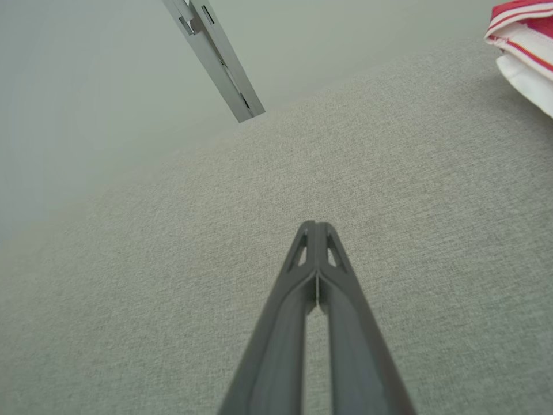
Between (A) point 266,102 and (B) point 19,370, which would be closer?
(B) point 19,370

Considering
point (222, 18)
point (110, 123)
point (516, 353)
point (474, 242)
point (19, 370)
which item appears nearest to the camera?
point (516, 353)

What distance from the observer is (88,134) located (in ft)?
2.523

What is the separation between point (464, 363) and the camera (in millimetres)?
115

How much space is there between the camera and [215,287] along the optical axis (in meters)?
0.208

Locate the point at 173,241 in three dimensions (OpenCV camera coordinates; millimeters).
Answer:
(-95, 32, 273)

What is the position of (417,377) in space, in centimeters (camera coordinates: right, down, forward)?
(6.3, 7.6, 12.0)

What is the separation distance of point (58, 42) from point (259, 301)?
770 millimetres

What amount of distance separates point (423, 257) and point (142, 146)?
2.597 feet

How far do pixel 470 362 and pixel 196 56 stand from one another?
28.10 inches

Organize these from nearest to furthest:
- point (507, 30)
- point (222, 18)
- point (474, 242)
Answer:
1. point (474, 242)
2. point (507, 30)
3. point (222, 18)

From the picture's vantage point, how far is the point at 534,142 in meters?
0.167

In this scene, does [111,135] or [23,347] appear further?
[111,135]

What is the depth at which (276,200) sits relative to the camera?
242 millimetres

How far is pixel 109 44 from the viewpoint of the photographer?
0.637 meters

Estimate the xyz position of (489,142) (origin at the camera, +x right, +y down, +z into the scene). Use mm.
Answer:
(148, -46, 183)

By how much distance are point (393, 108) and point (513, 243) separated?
0.552ft

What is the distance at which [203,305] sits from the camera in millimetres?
201

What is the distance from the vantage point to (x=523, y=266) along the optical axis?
0.416ft

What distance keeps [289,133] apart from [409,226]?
18.9 centimetres

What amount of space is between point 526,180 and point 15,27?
36.14 inches

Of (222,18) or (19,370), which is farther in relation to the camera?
(222,18)

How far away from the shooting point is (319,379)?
13.9 centimetres
